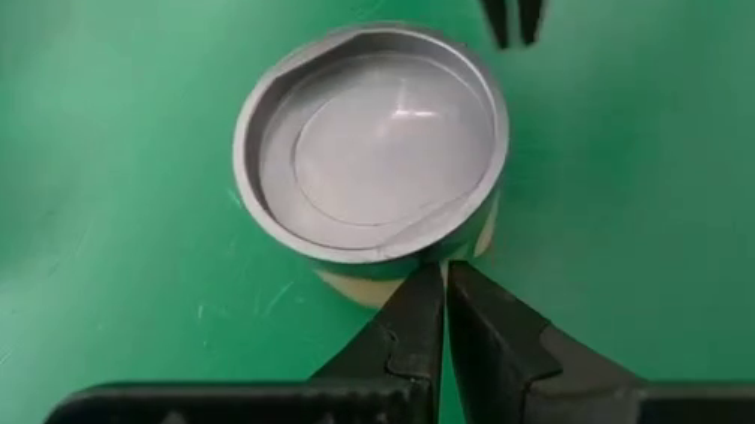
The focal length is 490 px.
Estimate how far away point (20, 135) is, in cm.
19.6
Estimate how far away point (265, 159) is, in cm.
11.1
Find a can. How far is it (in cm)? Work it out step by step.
Location: (370, 144)
Opposite edges: (255, 219), (501, 95)
Span in the image = √((501 - 255)² + (219 - 95)²) = 275 px
True span ≈ 5.7 cm
Distance from the camera = focal length · true span / span in the image = 490 · 5.7 / 275 = 10.2 cm
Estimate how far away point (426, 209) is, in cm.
10.2
